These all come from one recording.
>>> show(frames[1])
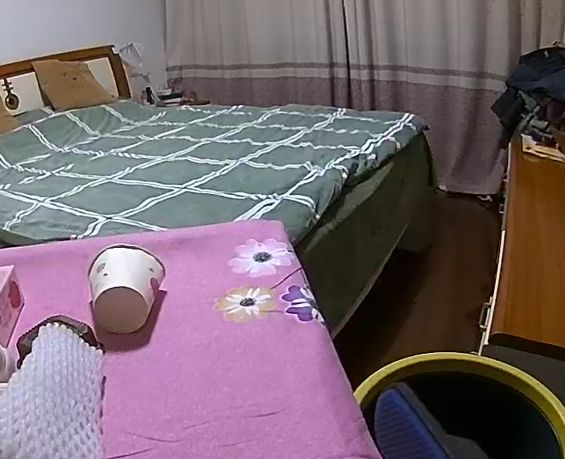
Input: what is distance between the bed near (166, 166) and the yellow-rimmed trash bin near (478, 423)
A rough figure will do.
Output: 145 cm.
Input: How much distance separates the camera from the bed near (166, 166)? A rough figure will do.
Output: 170 cm.
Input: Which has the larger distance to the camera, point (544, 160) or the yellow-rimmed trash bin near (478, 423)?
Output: Point (544, 160).
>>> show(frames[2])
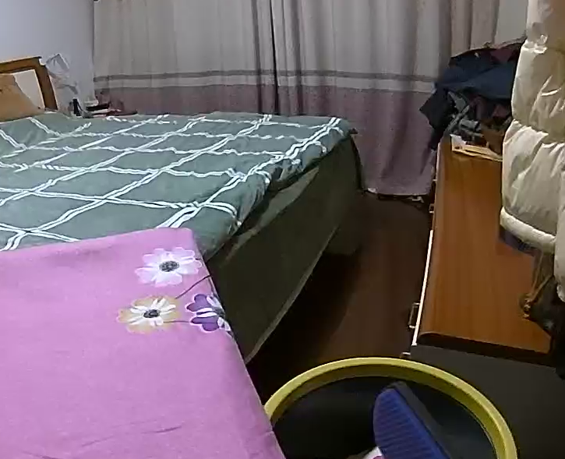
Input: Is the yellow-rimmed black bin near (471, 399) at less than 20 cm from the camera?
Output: No.
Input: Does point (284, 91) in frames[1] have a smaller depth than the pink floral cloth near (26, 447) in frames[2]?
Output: No.
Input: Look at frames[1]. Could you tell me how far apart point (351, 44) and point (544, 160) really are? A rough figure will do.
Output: 176 cm.
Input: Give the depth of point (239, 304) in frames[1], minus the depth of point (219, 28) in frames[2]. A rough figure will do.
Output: -267 cm.
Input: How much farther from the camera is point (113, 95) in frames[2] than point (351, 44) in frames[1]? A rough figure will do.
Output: 51 cm.
